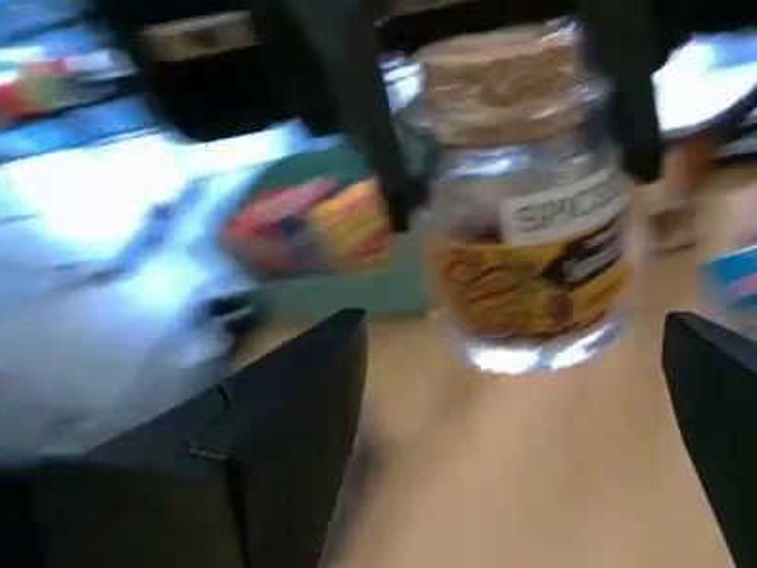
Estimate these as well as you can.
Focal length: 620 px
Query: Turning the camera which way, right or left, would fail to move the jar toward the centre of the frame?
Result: left
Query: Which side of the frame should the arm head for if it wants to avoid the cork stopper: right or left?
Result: left
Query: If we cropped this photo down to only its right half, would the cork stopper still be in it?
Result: yes
